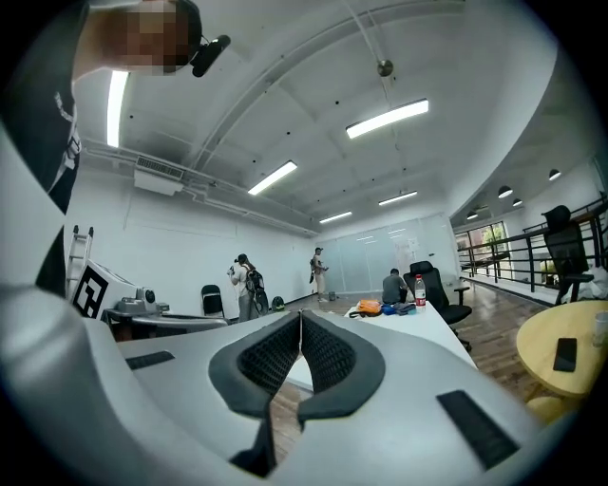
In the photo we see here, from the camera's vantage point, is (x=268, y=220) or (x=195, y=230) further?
(x=268, y=220)

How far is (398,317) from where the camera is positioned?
0.716 meters

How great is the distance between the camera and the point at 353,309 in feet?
3.310

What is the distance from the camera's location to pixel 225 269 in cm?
334.6

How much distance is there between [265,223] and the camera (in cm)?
470.1

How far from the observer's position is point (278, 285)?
15.117 ft

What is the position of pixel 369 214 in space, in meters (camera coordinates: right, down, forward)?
(2.672, -0.960, 5.349)

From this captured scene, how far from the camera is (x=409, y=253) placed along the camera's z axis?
425.4cm

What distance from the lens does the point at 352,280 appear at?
533.2 cm

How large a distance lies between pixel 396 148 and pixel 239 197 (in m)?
4.317

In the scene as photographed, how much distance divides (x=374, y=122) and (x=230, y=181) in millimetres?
3625

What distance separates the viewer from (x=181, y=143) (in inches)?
74.80

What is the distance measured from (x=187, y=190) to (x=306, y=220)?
4.550m

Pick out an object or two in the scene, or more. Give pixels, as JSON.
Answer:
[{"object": "water bottle", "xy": [419, 291]}]

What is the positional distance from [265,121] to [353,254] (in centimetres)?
513.8

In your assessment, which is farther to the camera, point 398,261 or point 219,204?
point 398,261

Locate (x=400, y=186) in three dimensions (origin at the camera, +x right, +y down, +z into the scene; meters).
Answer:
(3.542, -1.893, 4.390)

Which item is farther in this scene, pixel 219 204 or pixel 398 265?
pixel 398 265
